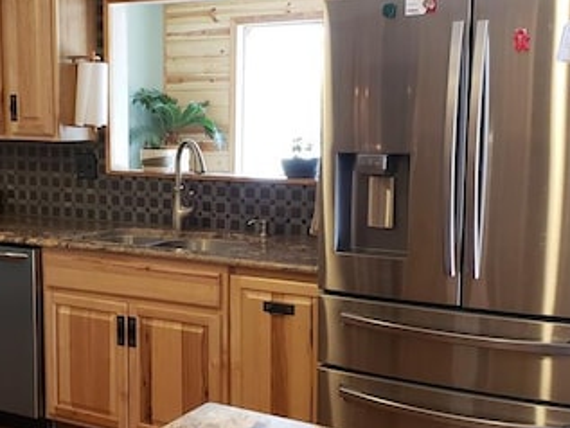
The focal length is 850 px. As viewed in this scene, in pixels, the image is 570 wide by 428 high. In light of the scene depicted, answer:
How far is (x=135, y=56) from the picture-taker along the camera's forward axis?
4.68 m

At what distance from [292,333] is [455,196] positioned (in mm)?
804

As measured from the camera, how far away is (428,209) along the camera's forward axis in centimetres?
242

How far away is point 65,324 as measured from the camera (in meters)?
3.31

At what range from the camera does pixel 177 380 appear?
3.12m

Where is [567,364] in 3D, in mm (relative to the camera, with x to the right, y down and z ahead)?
(749, 402, 2346)

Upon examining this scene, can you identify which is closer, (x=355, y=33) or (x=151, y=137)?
(x=355, y=33)

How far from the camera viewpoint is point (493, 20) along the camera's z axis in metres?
2.30

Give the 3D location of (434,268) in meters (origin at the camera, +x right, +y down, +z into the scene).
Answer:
(0.42, 0.15, 2.44)

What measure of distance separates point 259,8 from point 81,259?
2.31 metres

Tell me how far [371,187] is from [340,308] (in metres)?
0.38

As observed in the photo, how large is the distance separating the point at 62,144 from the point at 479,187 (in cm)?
228

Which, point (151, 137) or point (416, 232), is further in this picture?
point (151, 137)

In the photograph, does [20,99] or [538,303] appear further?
[20,99]

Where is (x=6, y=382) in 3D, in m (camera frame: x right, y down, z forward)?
(-1.16, 0.70, 3.44)

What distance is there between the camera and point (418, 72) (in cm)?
240

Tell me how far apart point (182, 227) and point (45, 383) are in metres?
0.88

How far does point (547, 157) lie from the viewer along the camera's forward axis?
2.28 m

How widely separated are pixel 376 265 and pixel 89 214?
1.87 metres

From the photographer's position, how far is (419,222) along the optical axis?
2442 millimetres

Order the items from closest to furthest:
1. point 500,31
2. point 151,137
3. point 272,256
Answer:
point 500,31 → point 272,256 → point 151,137

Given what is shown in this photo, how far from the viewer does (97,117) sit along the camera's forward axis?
3.63 meters

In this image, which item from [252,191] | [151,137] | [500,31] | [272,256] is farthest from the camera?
[151,137]
